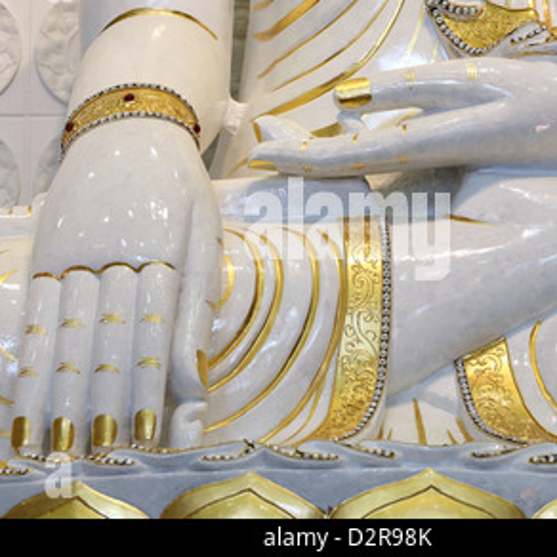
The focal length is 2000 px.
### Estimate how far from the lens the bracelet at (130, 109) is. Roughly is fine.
The camera is separated from the bracelet at (130, 109) by 460cm.

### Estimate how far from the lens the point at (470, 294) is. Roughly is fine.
The camera is separated from the point at (470, 294) by 451cm.

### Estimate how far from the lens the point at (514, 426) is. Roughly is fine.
The camera is separated from the point at (514, 426) by 439cm.

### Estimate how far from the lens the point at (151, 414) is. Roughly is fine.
The camera is separated from the point at (151, 414) by 414cm.

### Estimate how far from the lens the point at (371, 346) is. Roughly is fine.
The camera is separated from the point at (371, 346) by 447cm.

